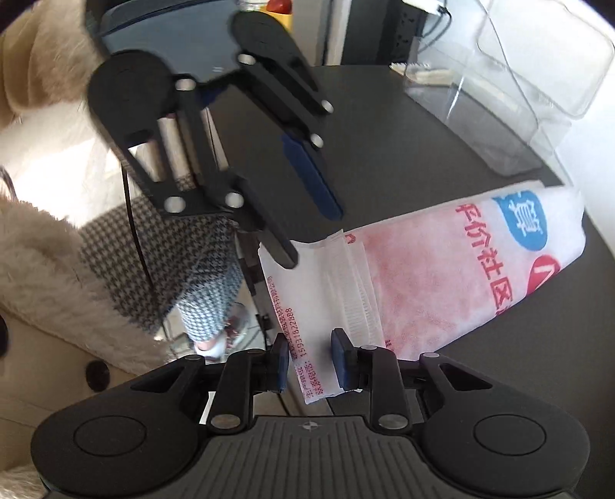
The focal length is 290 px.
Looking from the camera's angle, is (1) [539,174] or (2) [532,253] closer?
(2) [532,253]

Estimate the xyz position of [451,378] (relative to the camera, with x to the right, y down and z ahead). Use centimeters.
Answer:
(4.5, 3.5, 7.9)

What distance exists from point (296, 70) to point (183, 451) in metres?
0.175

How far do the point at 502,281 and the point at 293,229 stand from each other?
0.182 metres

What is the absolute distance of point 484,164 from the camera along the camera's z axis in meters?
0.289

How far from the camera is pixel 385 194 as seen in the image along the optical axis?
0.838ft

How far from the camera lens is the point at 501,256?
203 mm

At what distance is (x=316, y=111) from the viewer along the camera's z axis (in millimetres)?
148

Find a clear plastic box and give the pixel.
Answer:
(538, 84)

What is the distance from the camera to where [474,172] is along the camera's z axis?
0.280 m

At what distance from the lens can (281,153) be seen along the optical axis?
0.273 meters

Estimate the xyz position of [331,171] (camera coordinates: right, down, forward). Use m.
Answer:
(0.020, -0.094, 0.265)

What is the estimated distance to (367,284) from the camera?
18.6 centimetres

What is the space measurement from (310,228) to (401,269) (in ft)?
0.269

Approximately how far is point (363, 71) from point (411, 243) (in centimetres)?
34.9

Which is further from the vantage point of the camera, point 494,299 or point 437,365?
point 494,299

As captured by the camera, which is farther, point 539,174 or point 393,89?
point 393,89

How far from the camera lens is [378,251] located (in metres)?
0.198
